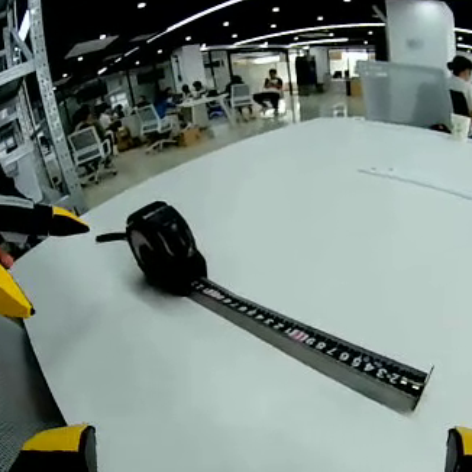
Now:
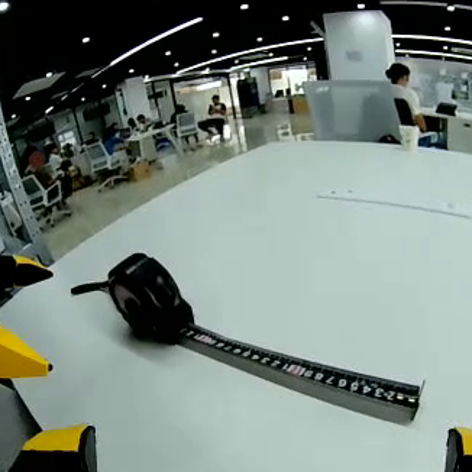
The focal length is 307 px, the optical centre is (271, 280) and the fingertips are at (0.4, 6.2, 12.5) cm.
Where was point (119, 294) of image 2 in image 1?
[135, 240]
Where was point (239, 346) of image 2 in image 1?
[246, 304]
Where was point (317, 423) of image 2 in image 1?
[311, 396]
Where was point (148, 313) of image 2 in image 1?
[160, 261]
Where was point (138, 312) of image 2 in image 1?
[150, 258]
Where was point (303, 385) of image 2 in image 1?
[304, 353]
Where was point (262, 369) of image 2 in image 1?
[265, 331]
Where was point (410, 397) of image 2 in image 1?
[415, 383]
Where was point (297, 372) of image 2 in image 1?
[299, 338]
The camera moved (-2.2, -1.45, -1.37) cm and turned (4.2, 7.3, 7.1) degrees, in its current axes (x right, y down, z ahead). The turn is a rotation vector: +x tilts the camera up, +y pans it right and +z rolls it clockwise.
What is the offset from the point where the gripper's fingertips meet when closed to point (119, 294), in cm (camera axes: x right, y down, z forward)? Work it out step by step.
Same point in image 1: (135, 240)
Lens distortion: too large to triangulate
Estimated depth ≈ 29.1 cm
Right of the camera ≈ -15.7 cm
Down from the camera ≈ 1.4 cm
Offset = (right, down, depth) - fingertips = (-15.7, 1.4, 29.1) - (0.4, 6.2, 12.5) = (-16.1, -4.8, 16.6) cm
Between the fingers? no
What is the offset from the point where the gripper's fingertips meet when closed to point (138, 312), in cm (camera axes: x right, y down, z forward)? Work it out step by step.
Same point in image 1: (150, 258)
Lens distortion: too large to triangulate
Estimated depth ≈ 29.2 cm
Right of the camera ≈ -13.6 cm
Down from the camera ≈ 3.2 cm
Offset = (right, down, depth) - fingertips = (-13.6, 3.2, 29.2) - (0.4, 6.2, 12.5) = (-14.0, -3.0, 16.7) cm
Between the fingers? no
